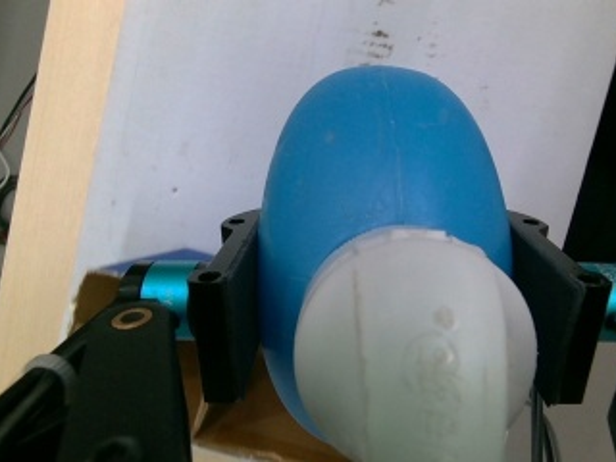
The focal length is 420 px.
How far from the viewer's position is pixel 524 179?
416mm

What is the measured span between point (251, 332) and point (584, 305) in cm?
6.7

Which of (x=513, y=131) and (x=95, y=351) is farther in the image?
(x=513, y=131)

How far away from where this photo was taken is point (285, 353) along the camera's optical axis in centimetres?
9.1

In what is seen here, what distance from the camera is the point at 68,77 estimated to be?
48.8cm

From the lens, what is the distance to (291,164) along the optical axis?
0.306 ft

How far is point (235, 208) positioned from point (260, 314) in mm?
366

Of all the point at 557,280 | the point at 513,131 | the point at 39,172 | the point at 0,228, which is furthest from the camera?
the point at 0,228

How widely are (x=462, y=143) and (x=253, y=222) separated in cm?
5.7

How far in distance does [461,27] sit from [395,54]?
0.235 feet

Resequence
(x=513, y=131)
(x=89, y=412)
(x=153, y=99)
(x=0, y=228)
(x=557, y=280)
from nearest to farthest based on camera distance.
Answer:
(x=89, y=412)
(x=557, y=280)
(x=513, y=131)
(x=153, y=99)
(x=0, y=228)

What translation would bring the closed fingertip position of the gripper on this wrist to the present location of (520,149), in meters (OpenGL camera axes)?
(0.201, 0.092, -0.302)

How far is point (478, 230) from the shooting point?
8.6 cm

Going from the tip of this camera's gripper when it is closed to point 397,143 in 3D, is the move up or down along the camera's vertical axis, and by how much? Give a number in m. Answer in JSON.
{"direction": "up", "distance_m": 0.026}

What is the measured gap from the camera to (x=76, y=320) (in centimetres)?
30.9

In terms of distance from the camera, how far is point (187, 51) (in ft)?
1.465

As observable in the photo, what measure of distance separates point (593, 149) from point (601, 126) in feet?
0.101

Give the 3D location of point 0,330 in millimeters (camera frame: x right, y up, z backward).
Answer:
(-356, -116, -516)

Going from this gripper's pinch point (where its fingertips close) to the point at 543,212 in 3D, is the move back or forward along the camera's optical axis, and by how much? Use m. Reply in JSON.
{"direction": "forward", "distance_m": 0.304}

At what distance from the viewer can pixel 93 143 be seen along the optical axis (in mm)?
484

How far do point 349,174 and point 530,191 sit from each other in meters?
0.400

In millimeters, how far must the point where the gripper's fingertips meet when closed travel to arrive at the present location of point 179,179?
384

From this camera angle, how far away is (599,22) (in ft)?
1.298

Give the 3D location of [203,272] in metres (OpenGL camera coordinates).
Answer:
(-0.020, -0.008, -0.083)

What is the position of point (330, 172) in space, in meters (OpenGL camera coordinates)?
(0.005, 0.012, -0.087)

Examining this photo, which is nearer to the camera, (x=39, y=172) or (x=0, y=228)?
(x=39, y=172)

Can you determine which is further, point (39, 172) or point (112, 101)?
point (39, 172)
